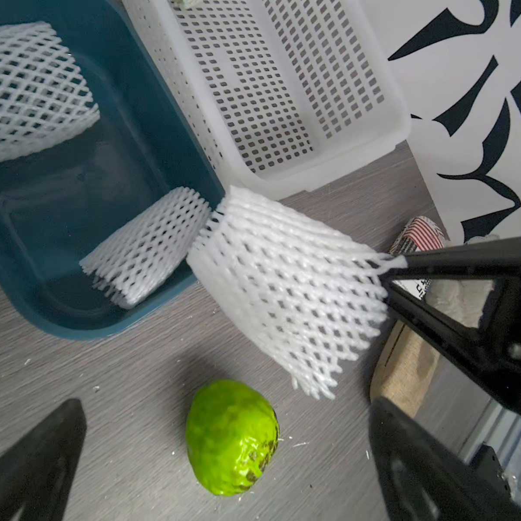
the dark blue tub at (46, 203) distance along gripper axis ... 16.7 cm.
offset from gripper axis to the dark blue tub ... Left: 14.2 cm, up: 1.3 cm.
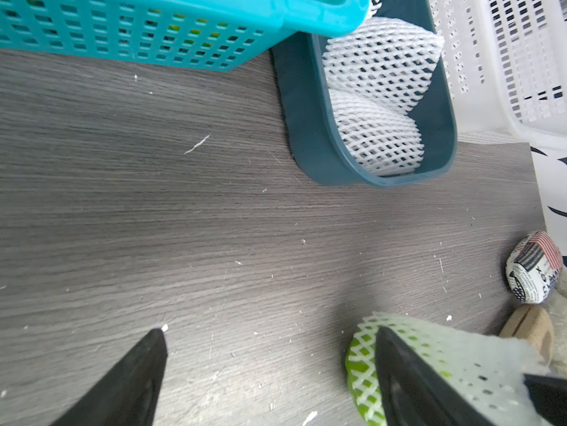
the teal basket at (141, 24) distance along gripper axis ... 8.2 cm.
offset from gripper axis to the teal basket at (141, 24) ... Left: 5.9 cm, up: 10.2 cm.
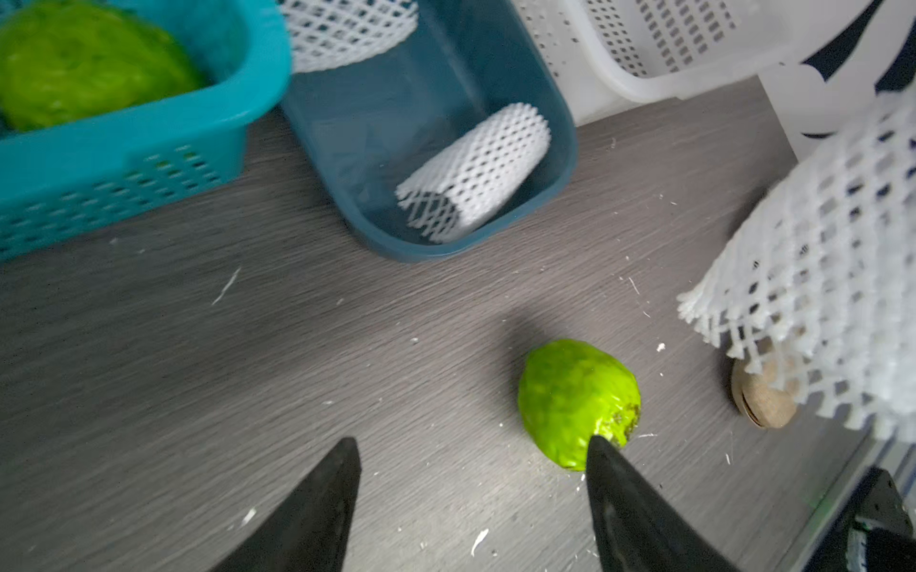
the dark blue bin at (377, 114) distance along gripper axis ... 19.3 cm.
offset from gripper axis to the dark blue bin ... Left: 6.4 cm, up: 8.1 cm.
